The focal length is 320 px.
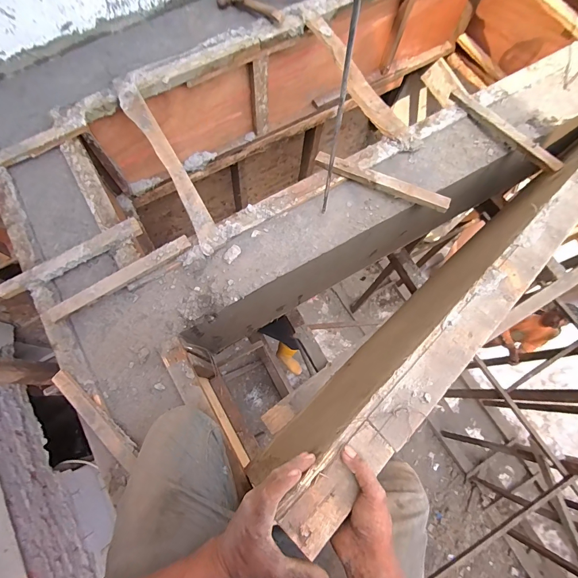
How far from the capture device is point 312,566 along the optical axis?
0.363 meters

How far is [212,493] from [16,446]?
1775 mm

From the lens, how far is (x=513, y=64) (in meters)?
1.421

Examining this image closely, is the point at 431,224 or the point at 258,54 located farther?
the point at 431,224

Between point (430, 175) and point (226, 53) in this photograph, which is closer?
point (430, 175)

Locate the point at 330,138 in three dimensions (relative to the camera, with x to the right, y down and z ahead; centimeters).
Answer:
(24.4, -89.6, 198.5)

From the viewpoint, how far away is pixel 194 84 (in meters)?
1.004

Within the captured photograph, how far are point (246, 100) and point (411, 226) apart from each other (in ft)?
2.431

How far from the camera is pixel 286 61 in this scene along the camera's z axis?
4.000ft

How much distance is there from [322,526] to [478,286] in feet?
1.449

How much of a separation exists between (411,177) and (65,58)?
41.26 inches

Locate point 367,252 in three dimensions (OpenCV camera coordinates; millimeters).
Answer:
(247, -113, 1044)

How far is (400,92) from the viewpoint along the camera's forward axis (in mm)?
1854

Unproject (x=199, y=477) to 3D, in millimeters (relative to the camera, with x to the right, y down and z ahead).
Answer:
(-144, 303, 504)

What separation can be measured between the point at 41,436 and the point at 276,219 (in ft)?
6.455

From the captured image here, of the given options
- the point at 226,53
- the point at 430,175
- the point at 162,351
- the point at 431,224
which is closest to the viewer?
the point at 162,351

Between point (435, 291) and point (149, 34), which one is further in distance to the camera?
point (149, 34)

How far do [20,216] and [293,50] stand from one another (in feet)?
3.379

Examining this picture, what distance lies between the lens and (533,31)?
1.321m

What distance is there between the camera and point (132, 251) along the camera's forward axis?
0.791 meters

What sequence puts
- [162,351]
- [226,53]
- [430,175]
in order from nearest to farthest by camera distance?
[162,351] → [430,175] → [226,53]

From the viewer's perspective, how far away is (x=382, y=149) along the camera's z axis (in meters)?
0.892

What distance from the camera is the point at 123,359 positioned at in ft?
2.391
